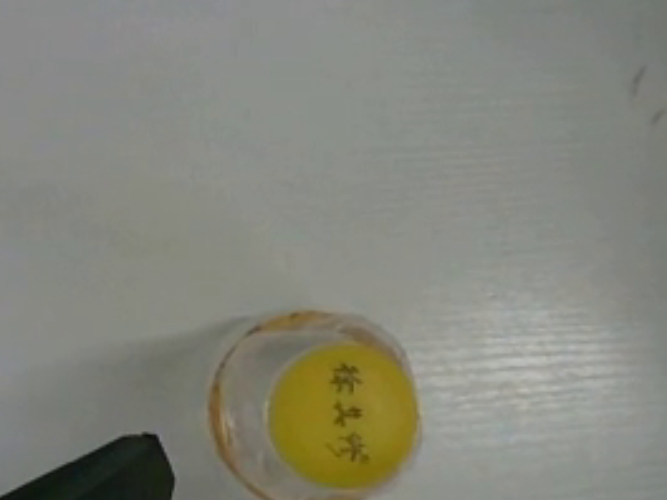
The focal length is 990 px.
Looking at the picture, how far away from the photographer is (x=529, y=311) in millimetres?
369

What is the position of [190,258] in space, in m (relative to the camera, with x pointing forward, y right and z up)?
(0.356, -0.048, -0.004)

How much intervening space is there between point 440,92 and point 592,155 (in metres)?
0.064

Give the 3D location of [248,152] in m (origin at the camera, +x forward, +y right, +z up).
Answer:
(0.364, -0.029, 0.034)

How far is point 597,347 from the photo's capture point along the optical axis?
14.58 inches

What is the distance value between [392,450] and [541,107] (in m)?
0.206

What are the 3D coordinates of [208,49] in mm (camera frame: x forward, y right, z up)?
(368, -43, 70)

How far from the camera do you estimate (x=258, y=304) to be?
0.356 m

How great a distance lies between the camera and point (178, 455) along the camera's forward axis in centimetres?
34.5

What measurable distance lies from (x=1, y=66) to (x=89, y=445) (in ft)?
0.429

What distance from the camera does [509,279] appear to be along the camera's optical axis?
1.213ft

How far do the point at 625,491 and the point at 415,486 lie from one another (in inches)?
3.26

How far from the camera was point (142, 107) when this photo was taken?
362 mm

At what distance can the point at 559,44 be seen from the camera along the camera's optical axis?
15.22 inches

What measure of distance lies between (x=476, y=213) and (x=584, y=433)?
9.3cm

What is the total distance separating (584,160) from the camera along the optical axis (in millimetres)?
381

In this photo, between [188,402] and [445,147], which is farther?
[445,147]

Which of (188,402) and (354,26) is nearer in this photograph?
(188,402)

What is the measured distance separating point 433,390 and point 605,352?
0.070 m

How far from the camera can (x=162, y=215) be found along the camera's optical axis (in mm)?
357
